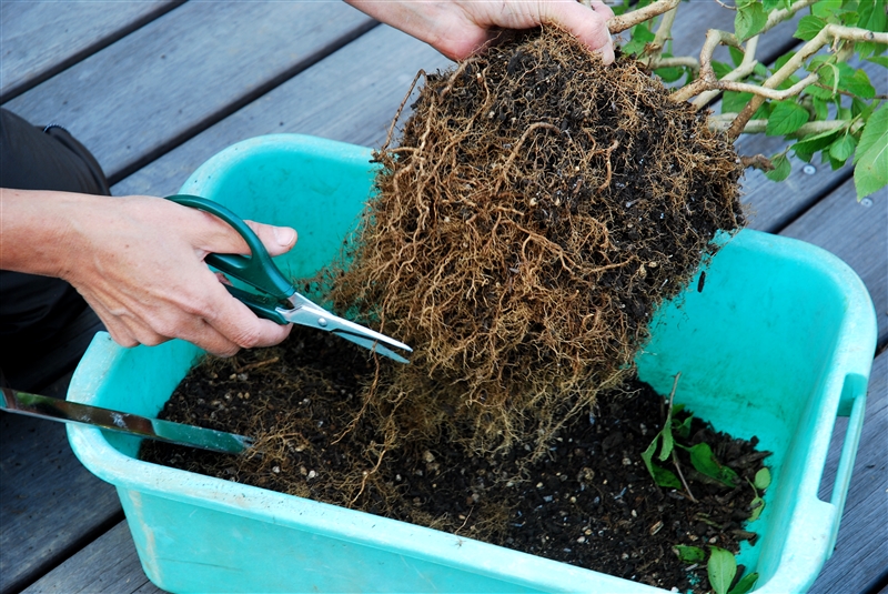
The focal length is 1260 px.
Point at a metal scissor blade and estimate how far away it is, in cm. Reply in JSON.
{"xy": [342, 328], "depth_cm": 76.0}
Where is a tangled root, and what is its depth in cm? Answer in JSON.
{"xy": [530, 239], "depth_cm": 71.3}
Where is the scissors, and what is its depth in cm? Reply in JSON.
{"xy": [280, 288], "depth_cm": 74.6}
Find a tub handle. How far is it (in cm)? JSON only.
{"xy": [847, 447], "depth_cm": 69.7}
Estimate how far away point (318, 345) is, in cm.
88.3
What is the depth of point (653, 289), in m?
0.731
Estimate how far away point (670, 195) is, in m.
0.722
